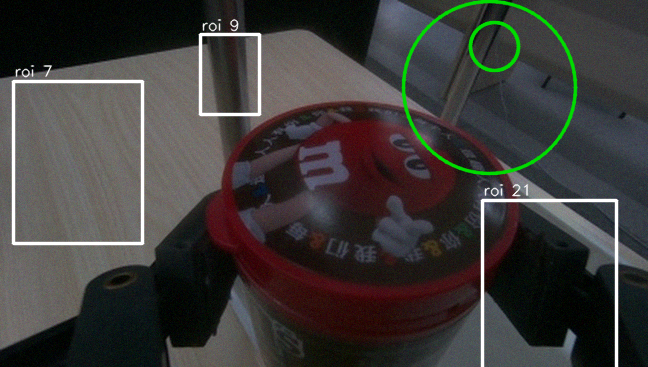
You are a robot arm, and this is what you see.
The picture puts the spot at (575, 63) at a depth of 119.8 cm.
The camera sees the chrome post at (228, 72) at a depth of 10.8 cm.
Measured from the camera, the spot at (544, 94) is 189.5 cm away.
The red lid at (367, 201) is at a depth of 7.2 cm.
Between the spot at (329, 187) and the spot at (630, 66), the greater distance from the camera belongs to the spot at (630, 66).
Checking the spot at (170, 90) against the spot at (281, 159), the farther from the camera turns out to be the spot at (170, 90).
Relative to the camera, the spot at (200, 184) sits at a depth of 30.9 cm.
